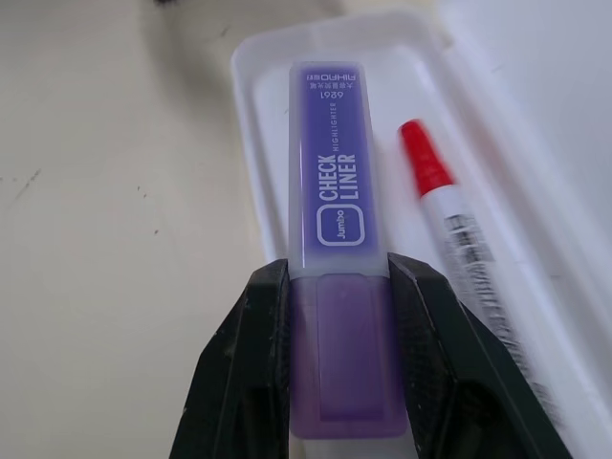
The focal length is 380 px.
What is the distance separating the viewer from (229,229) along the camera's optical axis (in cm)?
13.5

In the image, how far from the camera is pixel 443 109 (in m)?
0.15

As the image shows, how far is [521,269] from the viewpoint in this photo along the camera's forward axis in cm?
12.4

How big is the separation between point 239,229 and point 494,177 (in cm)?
9.5

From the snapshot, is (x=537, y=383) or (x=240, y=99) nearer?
(x=537, y=383)

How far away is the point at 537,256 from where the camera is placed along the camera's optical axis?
124 millimetres

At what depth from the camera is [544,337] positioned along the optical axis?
0.12m

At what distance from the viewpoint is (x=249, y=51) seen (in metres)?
0.17

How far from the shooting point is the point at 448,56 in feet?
0.53

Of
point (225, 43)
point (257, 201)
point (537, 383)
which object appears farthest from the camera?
point (225, 43)

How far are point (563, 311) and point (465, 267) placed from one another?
0.03 meters

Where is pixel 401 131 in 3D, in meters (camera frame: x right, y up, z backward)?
(0.038, 0.038, -0.145)

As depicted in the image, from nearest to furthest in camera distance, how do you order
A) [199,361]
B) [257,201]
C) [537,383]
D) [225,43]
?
[199,361] → [537,383] → [257,201] → [225,43]

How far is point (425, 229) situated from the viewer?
132mm

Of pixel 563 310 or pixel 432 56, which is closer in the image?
pixel 563 310

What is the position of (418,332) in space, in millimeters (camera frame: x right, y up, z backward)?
(22, -19, -70)

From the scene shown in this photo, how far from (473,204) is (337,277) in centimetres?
7.5

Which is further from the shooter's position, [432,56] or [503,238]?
[432,56]

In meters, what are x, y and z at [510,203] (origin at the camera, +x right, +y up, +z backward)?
(0.073, 0.009, -0.132)

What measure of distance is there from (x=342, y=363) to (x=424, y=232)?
2.68 inches

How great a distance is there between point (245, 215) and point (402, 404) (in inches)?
3.29

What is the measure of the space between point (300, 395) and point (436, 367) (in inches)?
1.22

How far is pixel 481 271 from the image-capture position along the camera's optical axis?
123 millimetres
